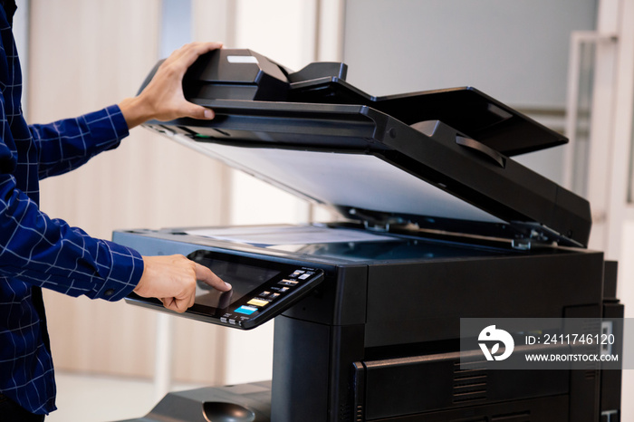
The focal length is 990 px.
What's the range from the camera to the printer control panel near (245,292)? About 145.0 centimeters
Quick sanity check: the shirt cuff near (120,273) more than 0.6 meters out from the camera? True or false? True
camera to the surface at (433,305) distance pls About 149.9 centimeters
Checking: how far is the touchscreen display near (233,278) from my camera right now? About 151.2 centimeters
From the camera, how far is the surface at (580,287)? About 165.8 centimeters
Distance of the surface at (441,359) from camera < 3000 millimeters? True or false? True
